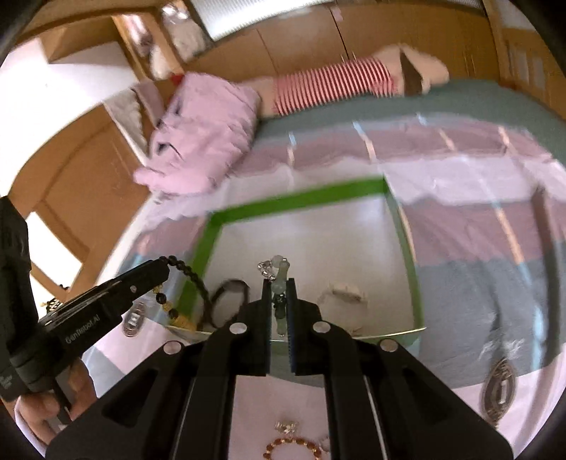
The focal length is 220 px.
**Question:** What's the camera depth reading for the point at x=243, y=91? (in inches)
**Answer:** 27.9 inches

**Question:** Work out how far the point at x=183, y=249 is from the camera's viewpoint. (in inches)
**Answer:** 17.6 inches

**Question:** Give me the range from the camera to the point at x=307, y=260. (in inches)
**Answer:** 12.3 inches

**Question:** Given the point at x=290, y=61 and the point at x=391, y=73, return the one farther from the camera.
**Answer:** the point at x=290, y=61

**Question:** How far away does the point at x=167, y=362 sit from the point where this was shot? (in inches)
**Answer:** 2.2 inches

